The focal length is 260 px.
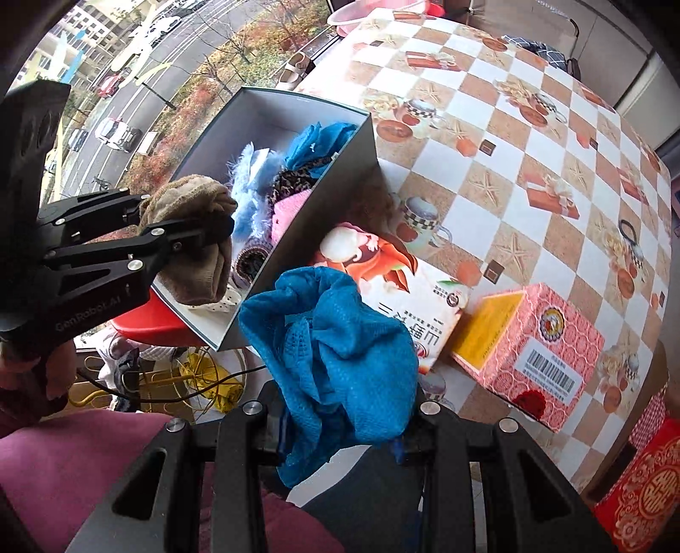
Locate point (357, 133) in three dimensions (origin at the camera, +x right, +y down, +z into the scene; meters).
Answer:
(0.014, -0.153, 0.223)

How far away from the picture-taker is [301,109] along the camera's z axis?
0.270m

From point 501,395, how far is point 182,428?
163 mm

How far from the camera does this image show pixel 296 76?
719mm

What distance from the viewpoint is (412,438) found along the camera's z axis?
0.225ft

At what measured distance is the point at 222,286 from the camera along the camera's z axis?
0.148 metres

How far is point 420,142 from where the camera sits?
302 millimetres

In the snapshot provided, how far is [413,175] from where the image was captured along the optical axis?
0.301 meters

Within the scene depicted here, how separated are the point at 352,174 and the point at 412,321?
6.70 inches

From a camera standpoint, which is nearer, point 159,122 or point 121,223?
point 121,223

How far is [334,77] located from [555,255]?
439mm

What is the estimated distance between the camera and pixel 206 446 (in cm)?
6.2

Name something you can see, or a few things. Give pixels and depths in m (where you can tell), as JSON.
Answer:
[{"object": "tan sock", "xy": [197, 274], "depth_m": 0.124}, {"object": "box", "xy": [315, 230], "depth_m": 0.271}, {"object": "blue mesh cloth", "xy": [340, 349]}]

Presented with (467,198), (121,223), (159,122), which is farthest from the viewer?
(159,122)

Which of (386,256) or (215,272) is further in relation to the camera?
(386,256)

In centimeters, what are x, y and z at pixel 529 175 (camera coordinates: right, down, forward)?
(25.5, -15.8, 26.6)

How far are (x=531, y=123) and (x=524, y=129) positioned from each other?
2.4 centimetres

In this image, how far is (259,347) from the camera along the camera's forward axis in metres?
0.086
